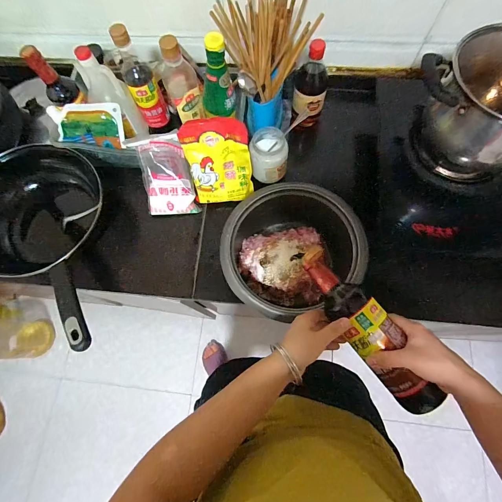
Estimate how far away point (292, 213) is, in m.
0.51
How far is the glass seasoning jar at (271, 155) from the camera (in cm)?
62.7
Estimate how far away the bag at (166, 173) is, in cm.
63.1
